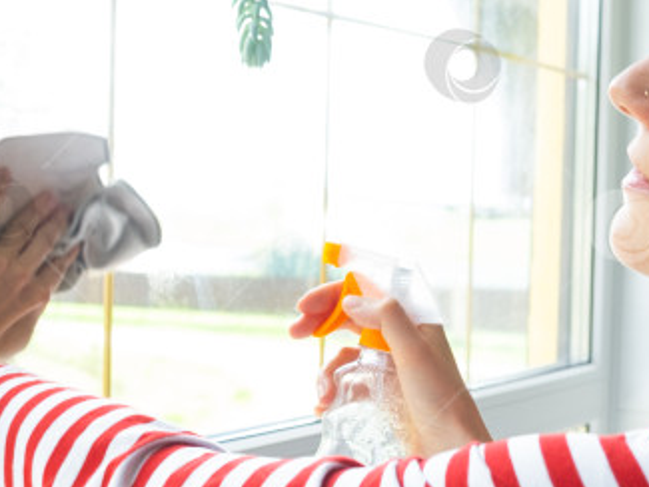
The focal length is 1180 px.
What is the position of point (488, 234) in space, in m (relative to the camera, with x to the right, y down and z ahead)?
(0.20, -0.01, 1.43)

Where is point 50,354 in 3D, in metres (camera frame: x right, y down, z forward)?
(-0.19, 0.08, 0.83)

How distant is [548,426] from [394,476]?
38.5 inches

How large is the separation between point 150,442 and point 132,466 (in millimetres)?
18

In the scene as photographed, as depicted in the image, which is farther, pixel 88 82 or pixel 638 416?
pixel 638 416

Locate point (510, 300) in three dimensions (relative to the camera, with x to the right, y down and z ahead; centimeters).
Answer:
(23, 7, 150)

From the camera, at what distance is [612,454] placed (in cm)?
54

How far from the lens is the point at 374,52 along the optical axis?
118 cm

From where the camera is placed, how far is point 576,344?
1.66 meters

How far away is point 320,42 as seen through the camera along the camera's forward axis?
1.10 m

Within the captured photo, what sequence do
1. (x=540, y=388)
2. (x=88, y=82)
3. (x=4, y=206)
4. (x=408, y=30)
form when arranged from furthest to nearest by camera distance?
1. (x=540, y=388)
2. (x=408, y=30)
3. (x=88, y=82)
4. (x=4, y=206)

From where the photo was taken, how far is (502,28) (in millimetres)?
1437

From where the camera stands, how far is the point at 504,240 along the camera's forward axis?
1472 millimetres

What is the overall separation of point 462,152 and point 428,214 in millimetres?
103

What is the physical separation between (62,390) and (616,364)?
122 centimetres

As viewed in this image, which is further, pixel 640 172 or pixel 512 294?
pixel 512 294

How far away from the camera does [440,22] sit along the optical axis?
4.26 ft

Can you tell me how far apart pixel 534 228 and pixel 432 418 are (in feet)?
2.74

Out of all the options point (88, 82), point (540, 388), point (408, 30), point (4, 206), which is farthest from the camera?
point (540, 388)

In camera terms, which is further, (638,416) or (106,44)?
(638,416)

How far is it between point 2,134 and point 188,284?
0.75ft

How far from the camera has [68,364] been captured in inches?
33.4

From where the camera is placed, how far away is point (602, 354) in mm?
1676
